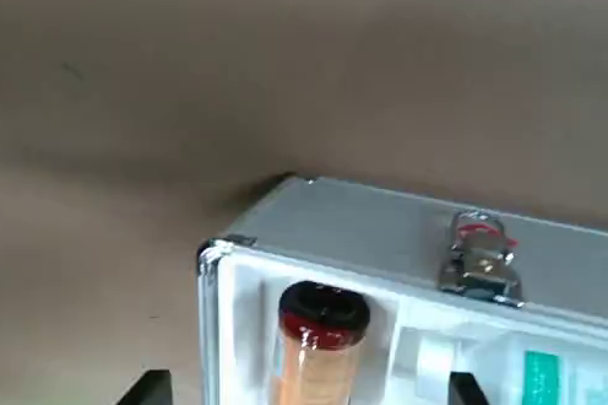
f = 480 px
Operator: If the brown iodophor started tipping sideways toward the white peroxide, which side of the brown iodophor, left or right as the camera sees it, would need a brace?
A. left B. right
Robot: B
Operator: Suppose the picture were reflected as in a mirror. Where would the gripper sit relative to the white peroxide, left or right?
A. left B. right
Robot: B
